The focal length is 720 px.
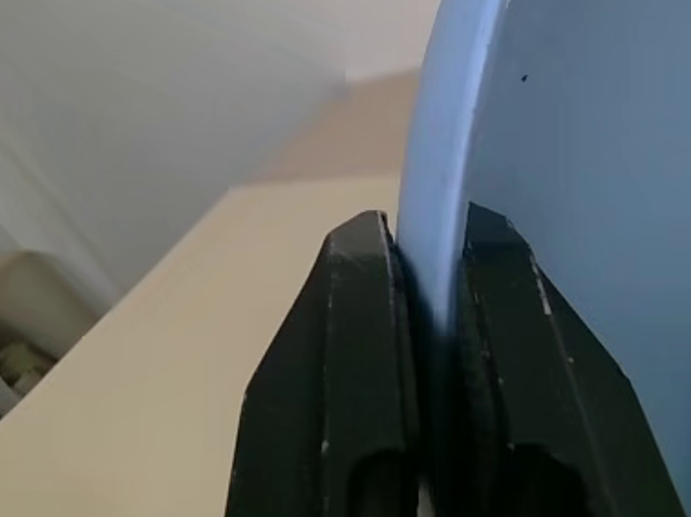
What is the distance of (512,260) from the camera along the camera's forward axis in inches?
2.99

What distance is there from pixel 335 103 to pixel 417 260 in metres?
0.71

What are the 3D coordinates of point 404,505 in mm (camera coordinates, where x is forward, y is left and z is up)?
(64, -5, -21)

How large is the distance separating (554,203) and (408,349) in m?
0.06

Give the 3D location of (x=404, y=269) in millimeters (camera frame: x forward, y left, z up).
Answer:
(78, -6, -1)

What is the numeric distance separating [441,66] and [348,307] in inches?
1.12

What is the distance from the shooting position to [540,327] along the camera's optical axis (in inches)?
2.71

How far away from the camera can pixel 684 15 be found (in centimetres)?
14.5

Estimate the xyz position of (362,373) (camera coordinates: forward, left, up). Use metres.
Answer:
(0.064, -0.002, -0.010)

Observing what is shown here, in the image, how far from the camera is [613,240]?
136mm

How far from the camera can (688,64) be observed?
5.91 inches

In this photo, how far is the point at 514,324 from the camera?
0.07 meters

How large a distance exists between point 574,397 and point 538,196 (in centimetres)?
5.7

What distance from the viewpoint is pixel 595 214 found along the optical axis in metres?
0.13

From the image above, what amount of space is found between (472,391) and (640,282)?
0.310ft

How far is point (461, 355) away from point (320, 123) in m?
0.70

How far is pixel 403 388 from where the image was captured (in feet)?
0.21

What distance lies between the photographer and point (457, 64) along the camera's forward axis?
0.07 metres
